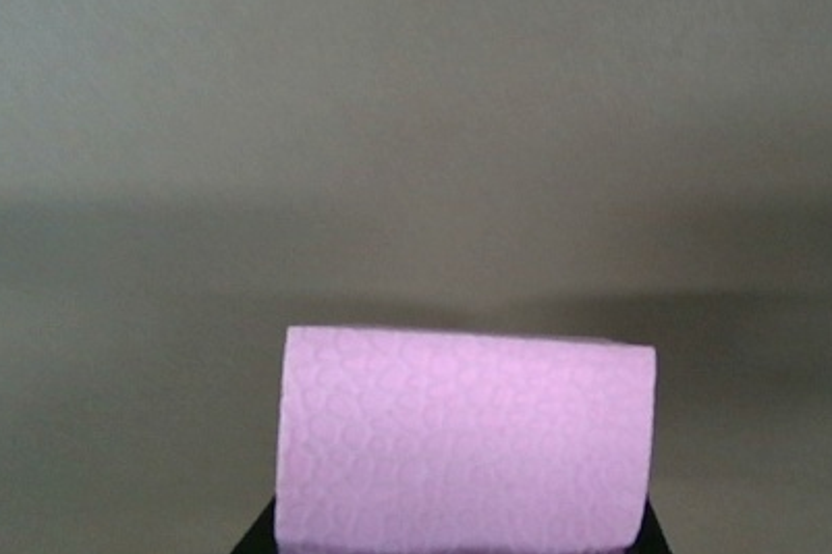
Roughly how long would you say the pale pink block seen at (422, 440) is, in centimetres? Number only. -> 5.8
